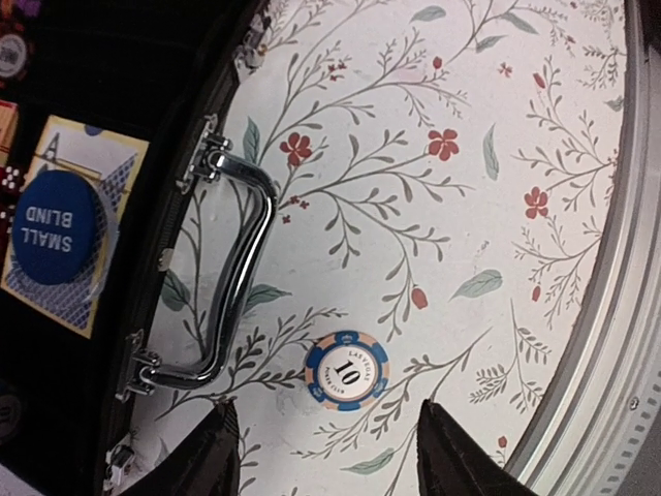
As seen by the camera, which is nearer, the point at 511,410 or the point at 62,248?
the point at 62,248

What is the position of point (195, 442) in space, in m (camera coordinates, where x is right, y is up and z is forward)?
(-0.031, -0.047, 0.069)

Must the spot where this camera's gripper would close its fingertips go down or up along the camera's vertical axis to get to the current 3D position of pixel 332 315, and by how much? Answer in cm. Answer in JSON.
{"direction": "up", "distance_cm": 1.8}

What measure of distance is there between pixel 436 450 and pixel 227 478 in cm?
5.8

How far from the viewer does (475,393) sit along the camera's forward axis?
0.533 feet

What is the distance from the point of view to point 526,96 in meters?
0.17

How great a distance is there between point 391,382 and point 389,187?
94 millimetres

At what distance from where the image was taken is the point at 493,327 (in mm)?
164

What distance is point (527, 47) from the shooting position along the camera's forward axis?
17.5cm

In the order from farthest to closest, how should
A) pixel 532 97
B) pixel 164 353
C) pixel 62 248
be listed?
pixel 532 97 → pixel 164 353 → pixel 62 248

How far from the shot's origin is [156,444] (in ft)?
0.49

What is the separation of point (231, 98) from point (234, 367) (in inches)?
5.05

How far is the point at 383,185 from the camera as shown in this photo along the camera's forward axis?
0.16 m

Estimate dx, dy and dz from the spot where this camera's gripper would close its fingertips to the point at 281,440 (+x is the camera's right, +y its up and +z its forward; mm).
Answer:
(-23, -46, 61)

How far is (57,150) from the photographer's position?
127 millimetres

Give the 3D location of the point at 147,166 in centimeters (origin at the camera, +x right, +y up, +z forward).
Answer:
(-7.6, 3.2, 13.2)

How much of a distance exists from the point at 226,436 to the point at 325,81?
0.16 meters

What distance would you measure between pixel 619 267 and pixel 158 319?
0.27m

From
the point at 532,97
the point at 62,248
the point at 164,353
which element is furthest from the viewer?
the point at 532,97

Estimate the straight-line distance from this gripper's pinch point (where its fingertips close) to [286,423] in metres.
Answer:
0.07

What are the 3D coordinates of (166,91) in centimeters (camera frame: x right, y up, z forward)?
(-7.5, 7.1, 14.3)

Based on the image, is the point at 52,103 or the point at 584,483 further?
the point at 584,483

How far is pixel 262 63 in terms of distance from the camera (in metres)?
0.16

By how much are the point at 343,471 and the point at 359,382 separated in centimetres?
5.2

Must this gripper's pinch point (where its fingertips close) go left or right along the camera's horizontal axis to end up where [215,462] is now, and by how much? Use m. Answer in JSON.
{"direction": "left", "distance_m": 0.029}

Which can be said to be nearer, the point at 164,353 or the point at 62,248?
the point at 62,248

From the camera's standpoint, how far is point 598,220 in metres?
0.17
